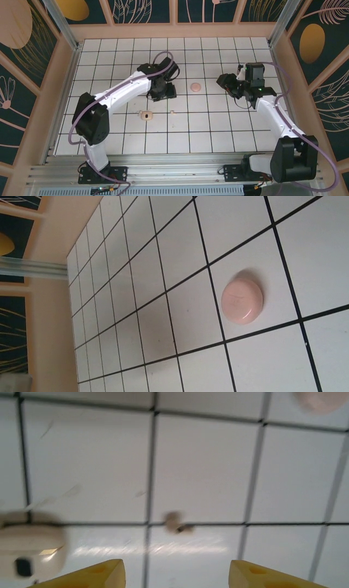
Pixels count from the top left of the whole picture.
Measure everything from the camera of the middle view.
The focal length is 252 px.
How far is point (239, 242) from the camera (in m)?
0.286
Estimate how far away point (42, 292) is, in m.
0.811
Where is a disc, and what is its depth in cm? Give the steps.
Position in the image: (241, 301)
Endpoints: (232, 321), (252, 282)
Apparent size = √((252 − 232)² + (321 − 282)²) = 44 px
True size ≈ 4.6 cm
Distance = focal length × true size / apparent size = 252 × 4.6 / 44 = 26.3 cm
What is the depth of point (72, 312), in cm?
76.8
